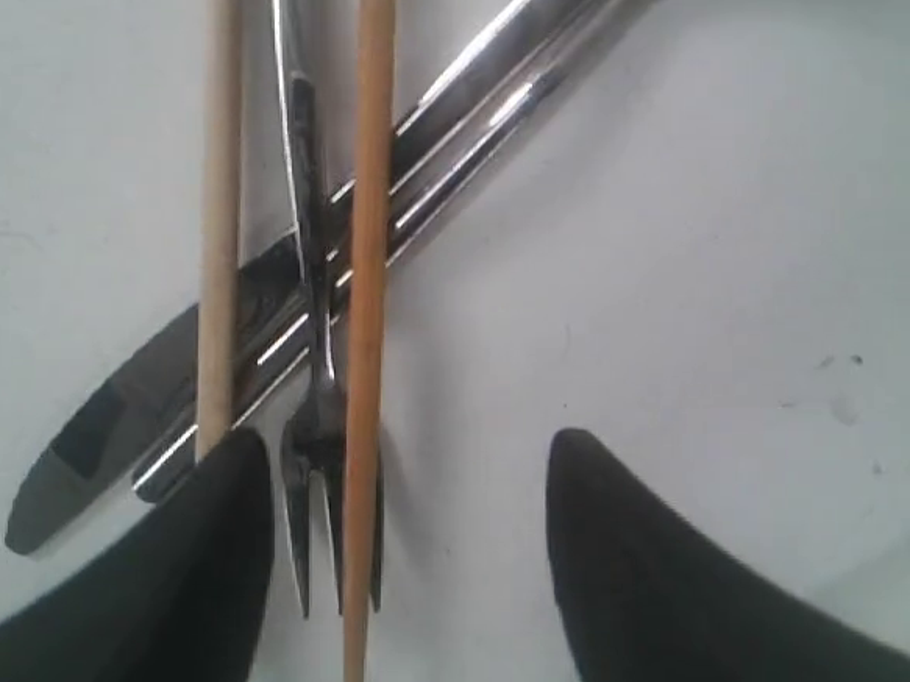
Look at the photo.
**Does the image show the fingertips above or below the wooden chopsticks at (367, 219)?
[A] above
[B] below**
B

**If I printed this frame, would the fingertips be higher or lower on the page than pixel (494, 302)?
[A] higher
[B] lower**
B

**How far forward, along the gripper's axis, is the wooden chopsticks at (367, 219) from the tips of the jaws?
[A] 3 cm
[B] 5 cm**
B

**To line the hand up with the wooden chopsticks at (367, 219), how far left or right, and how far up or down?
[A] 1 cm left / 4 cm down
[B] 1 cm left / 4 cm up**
B

